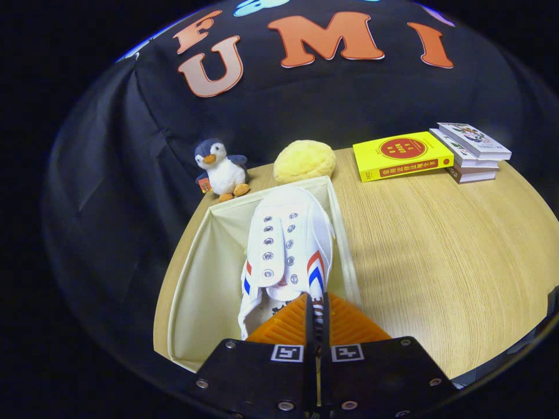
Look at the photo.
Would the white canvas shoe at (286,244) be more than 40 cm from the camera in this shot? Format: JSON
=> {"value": false}
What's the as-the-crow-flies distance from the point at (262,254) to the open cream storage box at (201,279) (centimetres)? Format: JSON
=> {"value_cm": 14.6}
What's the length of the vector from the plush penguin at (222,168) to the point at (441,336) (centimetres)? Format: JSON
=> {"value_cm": 70.0}
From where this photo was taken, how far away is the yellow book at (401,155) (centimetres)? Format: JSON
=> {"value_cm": 40.6}
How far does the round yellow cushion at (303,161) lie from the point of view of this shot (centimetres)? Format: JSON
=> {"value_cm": 44.9}
